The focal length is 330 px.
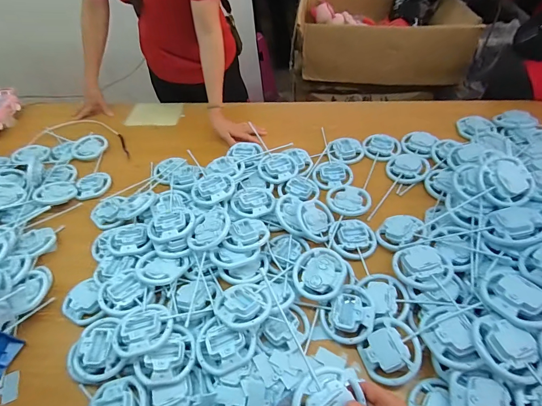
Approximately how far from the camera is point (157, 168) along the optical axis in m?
0.94

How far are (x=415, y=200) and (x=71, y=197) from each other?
93.2 cm

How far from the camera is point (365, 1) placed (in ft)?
5.60

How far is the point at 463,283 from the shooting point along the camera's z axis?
61.5 centimetres

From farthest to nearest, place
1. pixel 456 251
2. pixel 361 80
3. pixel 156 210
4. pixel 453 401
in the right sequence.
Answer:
pixel 361 80 → pixel 156 210 → pixel 456 251 → pixel 453 401

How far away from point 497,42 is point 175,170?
228.0 centimetres

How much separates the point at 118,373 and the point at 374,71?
61.28 inches

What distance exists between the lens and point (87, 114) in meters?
1.21

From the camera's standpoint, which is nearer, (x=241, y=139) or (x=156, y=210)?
(x=156, y=210)

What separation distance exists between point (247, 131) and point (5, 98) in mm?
959

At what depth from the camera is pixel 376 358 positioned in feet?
1.82

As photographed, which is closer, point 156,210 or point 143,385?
point 143,385

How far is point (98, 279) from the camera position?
0.70 meters

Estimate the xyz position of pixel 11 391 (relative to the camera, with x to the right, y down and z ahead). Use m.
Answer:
(-0.472, 0.343, 0.597)

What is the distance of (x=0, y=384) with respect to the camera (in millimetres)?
606

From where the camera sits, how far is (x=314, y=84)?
156.2 cm

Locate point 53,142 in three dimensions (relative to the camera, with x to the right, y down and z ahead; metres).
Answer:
(-0.717, -0.200, 1.079)

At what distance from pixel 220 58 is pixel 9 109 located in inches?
34.04

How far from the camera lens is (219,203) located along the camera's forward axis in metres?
0.79

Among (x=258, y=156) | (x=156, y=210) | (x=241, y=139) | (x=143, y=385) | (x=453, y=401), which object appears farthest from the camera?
(x=241, y=139)

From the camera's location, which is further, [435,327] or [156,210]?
[156,210]

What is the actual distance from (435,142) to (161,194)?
75.5cm

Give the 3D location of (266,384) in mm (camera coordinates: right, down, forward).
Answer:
(-8, 301, 546)
